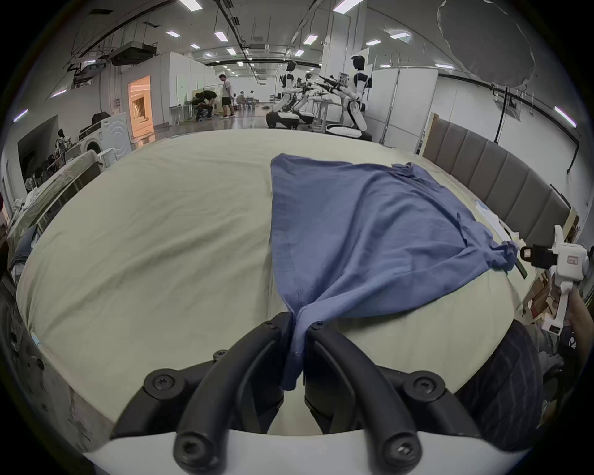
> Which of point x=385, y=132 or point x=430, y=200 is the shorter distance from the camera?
point x=430, y=200
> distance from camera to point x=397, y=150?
95.5 centimeters
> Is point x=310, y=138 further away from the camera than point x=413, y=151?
nope
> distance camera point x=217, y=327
13.8 centimeters
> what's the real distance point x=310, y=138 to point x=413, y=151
252.1 centimeters
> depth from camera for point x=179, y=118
456.2 centimeters
